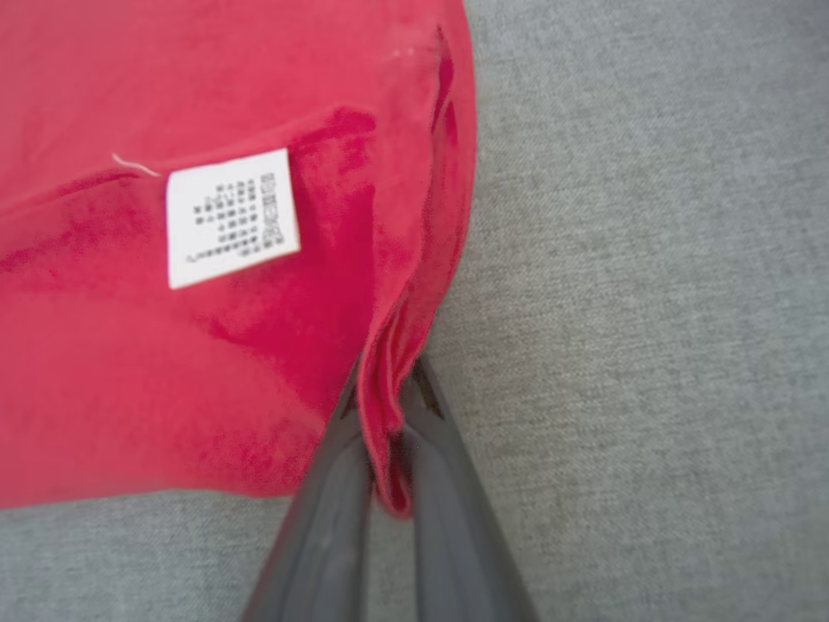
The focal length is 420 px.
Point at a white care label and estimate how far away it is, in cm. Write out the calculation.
Position in the image: (230, 199)
Endpoints: (168, 231), (294, 205)
Apparent size = √((294 − 168)² + (231 − 205)²) = 129 px
Physical size ≈ 2.9 cm
Depth = focal length × physical size / apparent size = 420 × 2.9 / 129 = 9.4 cm
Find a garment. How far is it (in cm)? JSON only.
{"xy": [62, 381], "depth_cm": 11.2}
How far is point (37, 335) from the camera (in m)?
0.116
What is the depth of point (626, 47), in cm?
11.3
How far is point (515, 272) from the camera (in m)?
0.103
